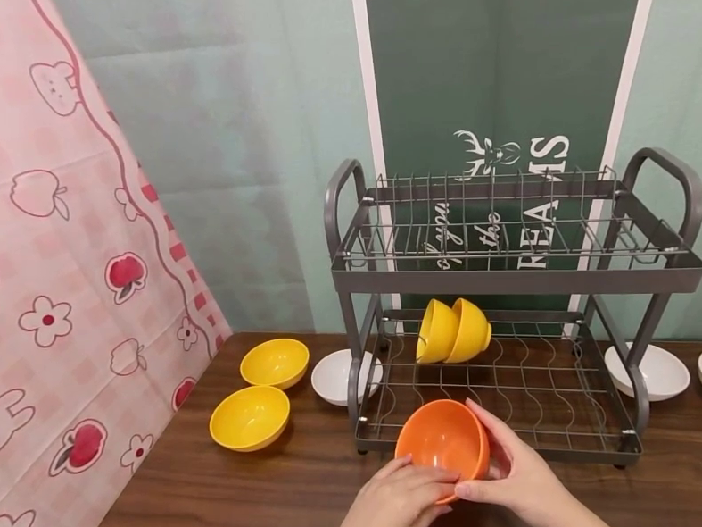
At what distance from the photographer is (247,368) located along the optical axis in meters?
0.70

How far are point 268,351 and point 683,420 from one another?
0.65 meters

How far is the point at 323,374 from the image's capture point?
0.66m

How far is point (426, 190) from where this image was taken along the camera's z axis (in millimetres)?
583

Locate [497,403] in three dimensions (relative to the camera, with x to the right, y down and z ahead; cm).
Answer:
(22.9, 24.3, 61.5)

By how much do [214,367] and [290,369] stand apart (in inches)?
6.93

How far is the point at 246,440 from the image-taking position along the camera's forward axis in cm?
57.4

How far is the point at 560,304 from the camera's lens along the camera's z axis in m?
0.66

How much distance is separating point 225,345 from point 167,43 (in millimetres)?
564

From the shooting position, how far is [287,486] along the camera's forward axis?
0.55 metres

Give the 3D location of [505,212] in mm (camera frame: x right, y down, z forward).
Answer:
(232, -85, 598)

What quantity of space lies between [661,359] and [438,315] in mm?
348

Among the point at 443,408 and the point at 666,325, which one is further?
the point at 666,325

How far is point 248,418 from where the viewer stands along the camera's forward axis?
592mm

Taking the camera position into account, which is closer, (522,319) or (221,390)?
(522,319)

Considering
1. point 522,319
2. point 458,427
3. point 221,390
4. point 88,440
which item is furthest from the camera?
point 221,390

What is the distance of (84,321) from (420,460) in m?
0.46

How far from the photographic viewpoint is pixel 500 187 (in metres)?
0.57

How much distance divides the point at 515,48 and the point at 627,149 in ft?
0.68

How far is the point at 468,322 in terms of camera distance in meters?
0.57

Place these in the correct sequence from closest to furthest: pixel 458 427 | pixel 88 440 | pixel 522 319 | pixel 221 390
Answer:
pixel 458 427, pixel 88 440, pixel 522 319, pixel 221 390

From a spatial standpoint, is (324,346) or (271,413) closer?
(271,413)

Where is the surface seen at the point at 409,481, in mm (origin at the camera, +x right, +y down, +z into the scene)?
(57, 237, 390)
